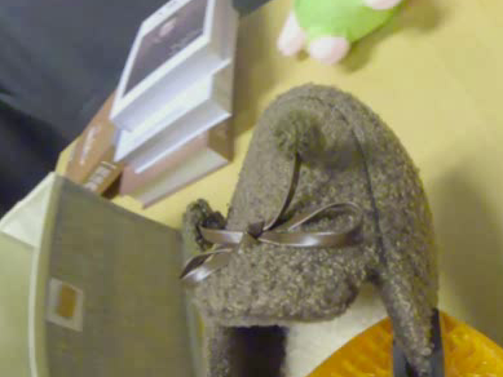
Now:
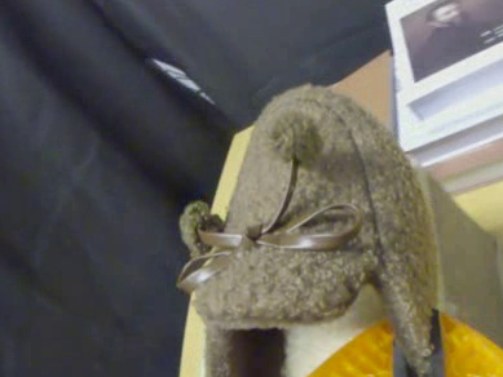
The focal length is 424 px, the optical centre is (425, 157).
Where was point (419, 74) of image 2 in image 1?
[127, 89]
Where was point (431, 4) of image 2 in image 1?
[165, 19]
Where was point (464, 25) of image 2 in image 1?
[170, 38]
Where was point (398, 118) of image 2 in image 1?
[119, 131]
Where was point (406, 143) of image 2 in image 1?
[116, 154]
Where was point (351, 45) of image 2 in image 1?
hidden
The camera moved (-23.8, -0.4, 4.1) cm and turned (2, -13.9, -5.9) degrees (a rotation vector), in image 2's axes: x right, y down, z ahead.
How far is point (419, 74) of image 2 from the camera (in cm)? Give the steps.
Same point in image 1: (127, 89)
Lens distortion: too large to triangulate
Depth by eye ≈ 45.5 cm
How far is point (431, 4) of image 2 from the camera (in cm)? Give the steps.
Same point in image 1: (165, 19)
Lens distortion: too large to triangulate
Depth by eye ≈ 55.9 cm
